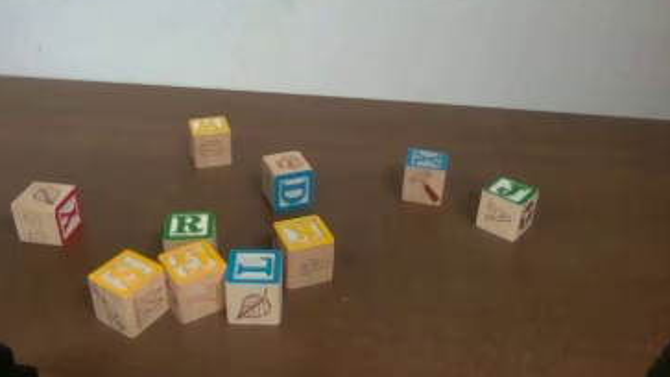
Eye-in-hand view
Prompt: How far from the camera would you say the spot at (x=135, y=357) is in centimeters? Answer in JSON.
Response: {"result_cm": 32.1}

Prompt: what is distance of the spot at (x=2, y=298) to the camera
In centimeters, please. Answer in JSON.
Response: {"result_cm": 35.3}

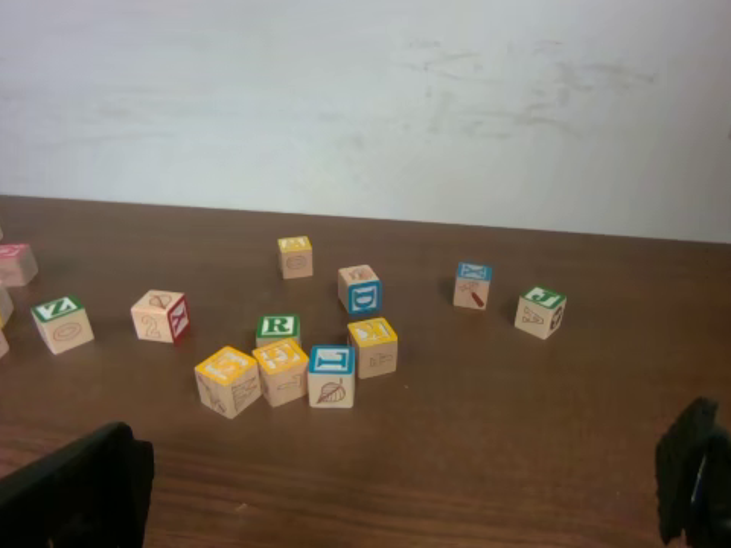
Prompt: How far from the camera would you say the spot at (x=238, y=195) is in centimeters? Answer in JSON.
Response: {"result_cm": 65.1}

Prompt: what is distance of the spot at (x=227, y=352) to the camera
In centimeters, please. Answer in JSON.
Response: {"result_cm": 34.6}

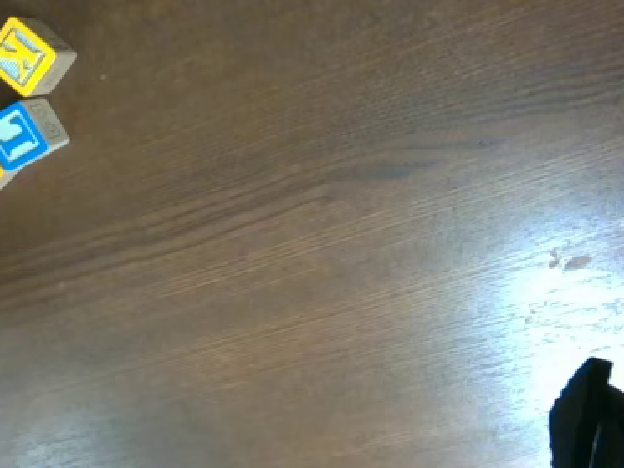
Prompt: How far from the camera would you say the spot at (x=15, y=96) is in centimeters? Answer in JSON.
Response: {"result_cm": 30.3}

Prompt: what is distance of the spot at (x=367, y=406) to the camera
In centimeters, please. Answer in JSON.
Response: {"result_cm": 38.1}

